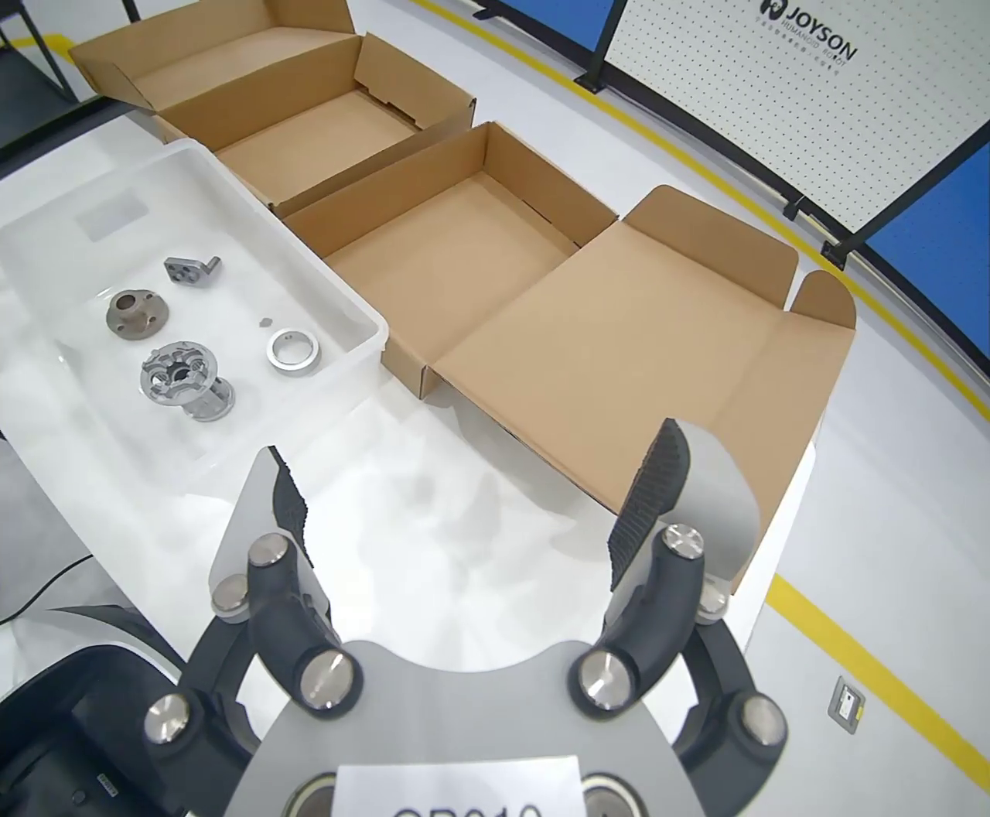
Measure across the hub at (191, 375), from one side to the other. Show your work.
True size: about 5.2 cm
Edge pixels: (178, 406), (204, 346)
Size in the image = sqrt((204 - 178)^2 + (406 - 346)^2) = 65 px
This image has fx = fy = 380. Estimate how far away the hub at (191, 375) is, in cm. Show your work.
Depth = focal length * true size / size in the image = 380 * 5.2 / 65 = 30.4 cm
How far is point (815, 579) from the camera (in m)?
1.015
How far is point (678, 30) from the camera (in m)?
1.383
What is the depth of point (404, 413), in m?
0.362
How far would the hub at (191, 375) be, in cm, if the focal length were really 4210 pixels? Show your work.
Depth = focal length * true size / size in the image = 4210 * 5.2 / 65 = 336.8 cm
